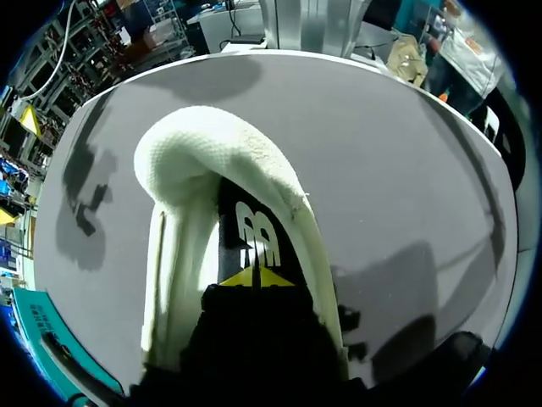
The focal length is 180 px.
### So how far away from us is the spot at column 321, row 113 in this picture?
183 millimetres.

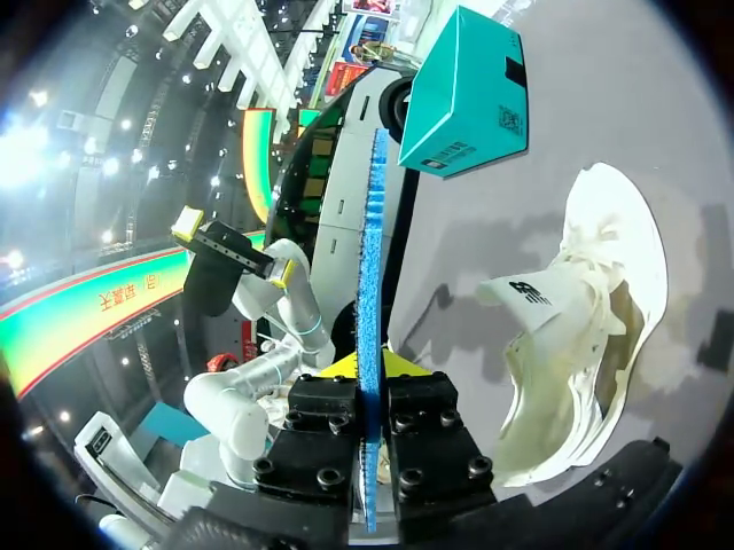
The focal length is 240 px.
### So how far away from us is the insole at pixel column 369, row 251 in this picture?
87 millimetres.

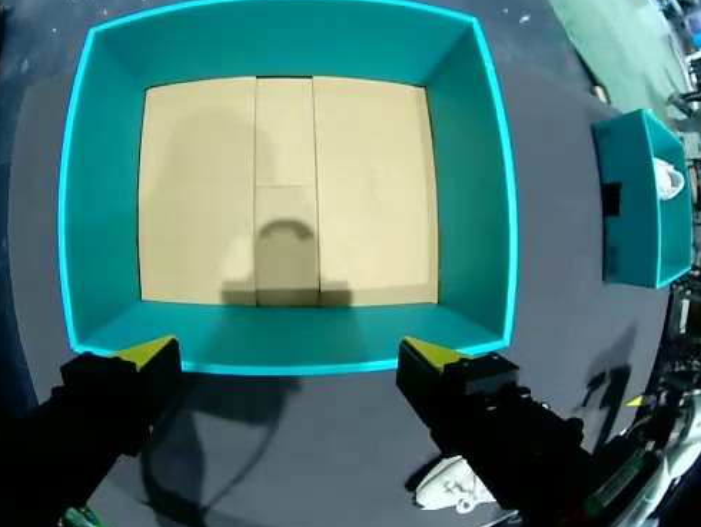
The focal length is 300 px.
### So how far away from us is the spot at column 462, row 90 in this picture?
254 millimetres.

